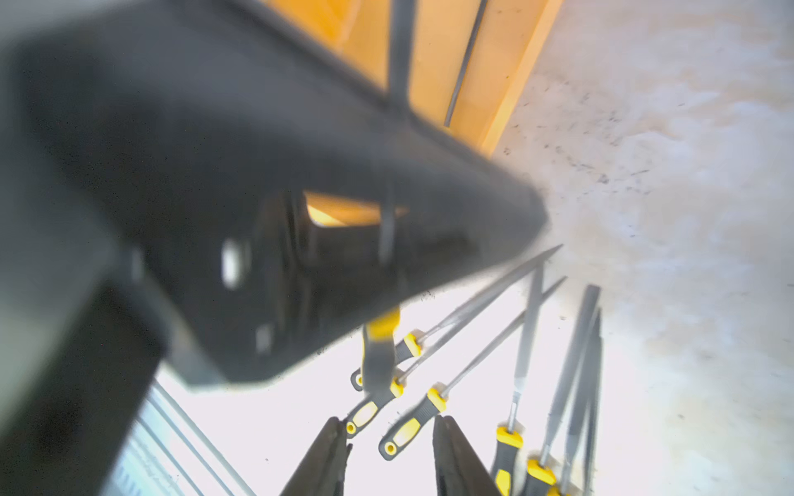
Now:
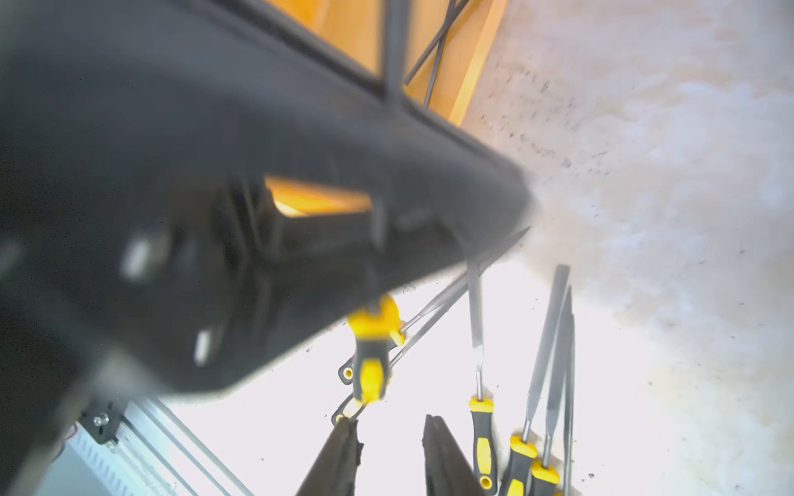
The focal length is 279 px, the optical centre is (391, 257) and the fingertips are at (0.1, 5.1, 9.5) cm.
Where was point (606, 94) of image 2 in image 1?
[651, 109]
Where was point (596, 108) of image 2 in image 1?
[639, 123]
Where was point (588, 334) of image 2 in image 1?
[618, 361]
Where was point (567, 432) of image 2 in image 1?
[588, 460]
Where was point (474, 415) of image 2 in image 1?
[499, 444]
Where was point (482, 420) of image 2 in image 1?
[507, 452]
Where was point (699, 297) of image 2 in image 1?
[741, 330]
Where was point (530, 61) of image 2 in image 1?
[570, 70]
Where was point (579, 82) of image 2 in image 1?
[623, 95]
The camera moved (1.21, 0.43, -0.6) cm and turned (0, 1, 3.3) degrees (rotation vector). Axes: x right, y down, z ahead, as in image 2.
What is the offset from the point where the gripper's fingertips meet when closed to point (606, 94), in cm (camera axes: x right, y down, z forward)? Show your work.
Same point in image 1: (651, 109)
Lens distortion: small
Without the rotation = (651, 109) rotated by (0, -1, -3.3) degrees = (633, 97)
Shift in x = 633 - 606 = 27 px
Pixels from centre = 633 - 391 = 242 px
Depth = (focal length * move right - pixels from centre * move ahead) / shift = (279 * 1.21 - 242 * (-0.6)) / 27 = (337.59 - (-145.2)) / 27 = 482.79 / 27 = 17.9 cm
Right of the camera ≈ 13.8 cm
Down from the camera ≈ -9.8 cm
Offset = (right, down, depth) - fingertips = (13.8, -9.8, 17.9) - (0.1, 5.1, 9.5) = (13.7, -14.9, 8.4) cm
Would the fingertips close on that exact spot? no
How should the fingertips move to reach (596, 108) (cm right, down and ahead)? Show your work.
Same point in image 1: (639, 123)
Lens distortion: small
Without the rotation = (639, 123) rotated by (0, -1, -3.3) degrees = (622, 111)
Shift in x = 622 - 596 = 26 px
Pixels from centre = 622 - 391 = 231 px
Depth = (focal length * move right - pixels from centre * move ahead) / shift = (279 * 1.21 - 231 * (-0.6)) / 26 = (337.59 - (-138.6)) / 26 = 476.19 / 26 = 18.3 cm
Right of the camera ≈ 13.5 cm
Down from the camera ≈ -9.2 cm
Offset = (right, down, depth) - fingertips = (13.5, -9.2, 18.3) - (0.1, 5.1, 9.5) = (13.4, -14.3, 8.8) cm
Would the fingertips close on that exact spot? no
